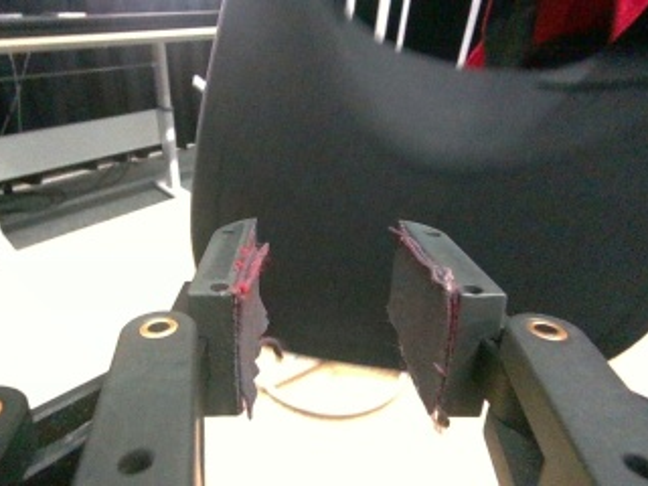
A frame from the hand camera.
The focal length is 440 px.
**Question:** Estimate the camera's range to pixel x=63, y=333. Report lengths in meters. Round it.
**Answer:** 0.37 m

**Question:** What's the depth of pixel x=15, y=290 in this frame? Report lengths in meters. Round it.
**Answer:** 0.41 m

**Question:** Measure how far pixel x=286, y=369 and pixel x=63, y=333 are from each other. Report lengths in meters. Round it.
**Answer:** 0.20 m

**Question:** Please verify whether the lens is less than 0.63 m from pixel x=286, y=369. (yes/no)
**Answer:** Yes

